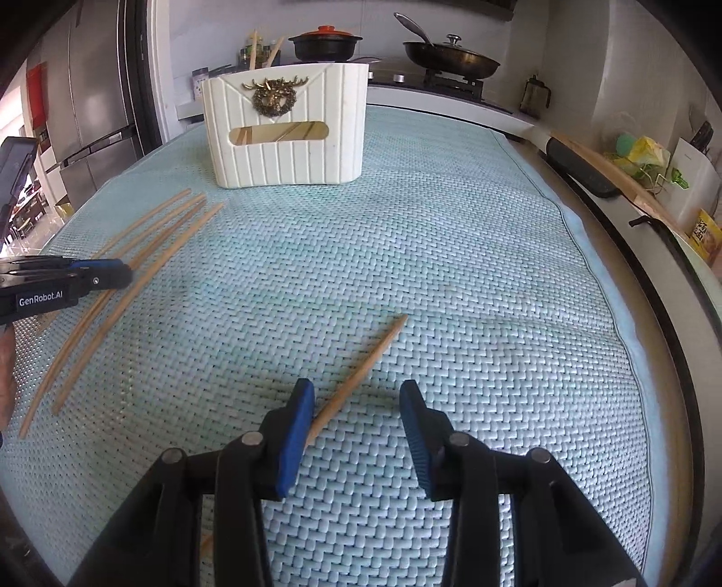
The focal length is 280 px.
The depth of the single chopstick @ (361,375) is 5.3 inches.
The spot at pixel (350,344) appears at a camera distance of 5.8 inches.
The Euclidean distance from the single chopstick @ (361,375) to the spot at pixel (319,440) measures 1.5 inches.
From the lens, the spot at pixel (222,271) is about 7.0 inches away.
In this image, the depth of the spot at pixel (189,261) is roughly 7.1 inches.
The depth of the spot at pixel (319,440) is 4.5 inches.
The spot at pixel (463,323) is at a depth of 6.3 inches.
